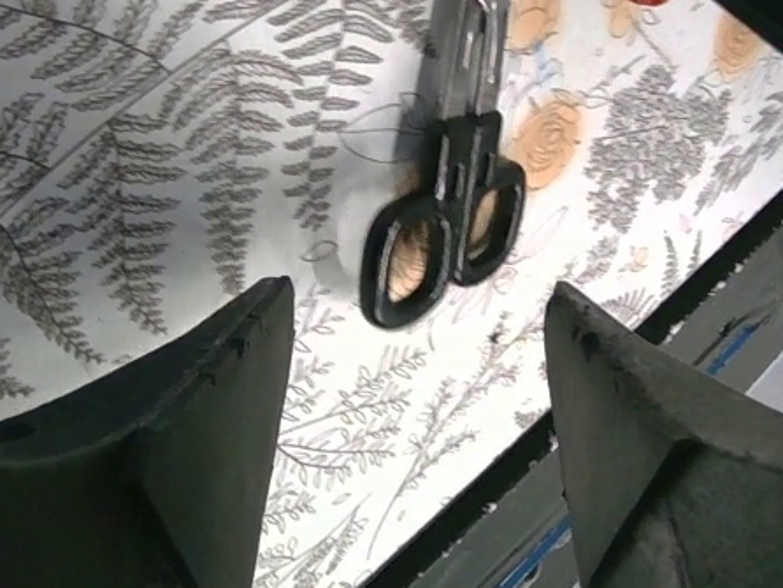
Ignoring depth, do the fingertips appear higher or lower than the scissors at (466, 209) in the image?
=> lower
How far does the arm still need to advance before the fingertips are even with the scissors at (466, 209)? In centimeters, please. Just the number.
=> 3.5
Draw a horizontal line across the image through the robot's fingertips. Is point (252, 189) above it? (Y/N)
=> Y
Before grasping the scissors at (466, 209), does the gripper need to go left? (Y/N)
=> N
